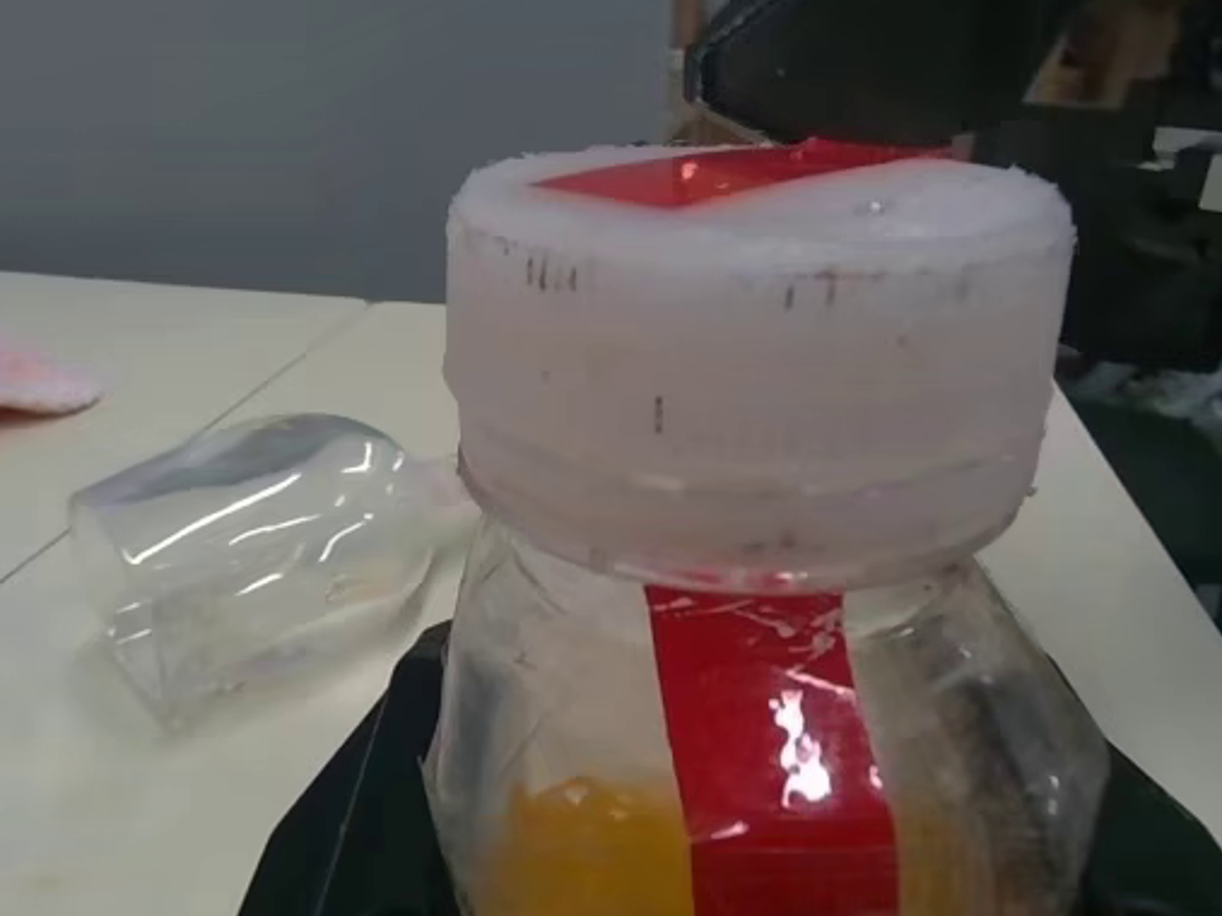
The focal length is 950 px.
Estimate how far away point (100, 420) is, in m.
0.414
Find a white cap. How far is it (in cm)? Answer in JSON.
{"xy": [777, 386], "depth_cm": 5.5}
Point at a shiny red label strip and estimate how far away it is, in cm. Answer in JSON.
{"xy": [736, 177], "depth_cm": 6.2}
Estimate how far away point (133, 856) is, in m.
0.207
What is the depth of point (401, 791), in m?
0.066
